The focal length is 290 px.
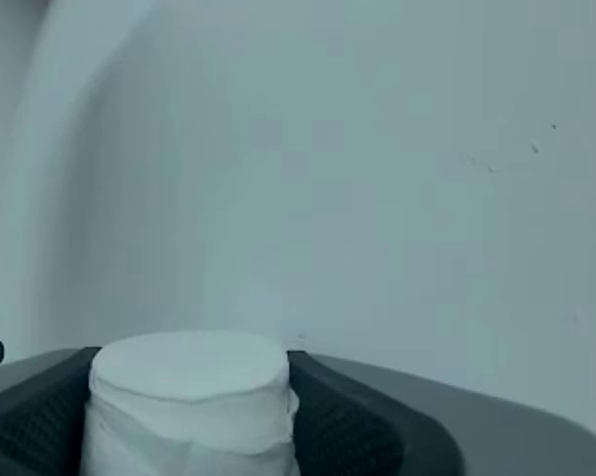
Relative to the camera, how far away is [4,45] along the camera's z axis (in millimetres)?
598

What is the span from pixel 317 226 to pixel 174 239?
8.8cm

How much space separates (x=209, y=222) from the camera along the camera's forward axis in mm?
144

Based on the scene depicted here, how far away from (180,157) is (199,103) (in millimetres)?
35

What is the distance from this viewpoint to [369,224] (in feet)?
0.352

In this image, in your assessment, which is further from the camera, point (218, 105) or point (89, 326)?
point (89, 326)

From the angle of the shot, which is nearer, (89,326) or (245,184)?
(245,184)

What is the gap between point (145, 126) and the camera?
7.24 inches

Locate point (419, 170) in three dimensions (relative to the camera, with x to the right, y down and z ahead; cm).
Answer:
(4.2, -2.2, 10.0)

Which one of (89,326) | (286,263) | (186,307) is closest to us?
(286,263)

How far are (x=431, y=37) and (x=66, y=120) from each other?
424mm

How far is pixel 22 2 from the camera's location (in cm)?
62.9

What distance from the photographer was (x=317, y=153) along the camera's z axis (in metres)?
0.118

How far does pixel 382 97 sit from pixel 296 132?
38 mm

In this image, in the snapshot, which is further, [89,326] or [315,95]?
[89,326]

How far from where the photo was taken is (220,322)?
0.138m

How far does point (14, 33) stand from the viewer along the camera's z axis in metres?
0.625

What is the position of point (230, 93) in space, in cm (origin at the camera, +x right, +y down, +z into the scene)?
(-3.2, -7.8, 14.3)

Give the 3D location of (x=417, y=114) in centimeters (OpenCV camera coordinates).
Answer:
(4.4, -4.1, 10.1)

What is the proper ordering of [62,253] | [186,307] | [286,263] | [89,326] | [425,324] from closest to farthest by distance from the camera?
[425,324] < [286,263] < [186,307] < [89,326] < [62,253]

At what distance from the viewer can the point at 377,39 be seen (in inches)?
4.20

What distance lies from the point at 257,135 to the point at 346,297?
0.265 feet

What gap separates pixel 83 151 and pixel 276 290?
274mm
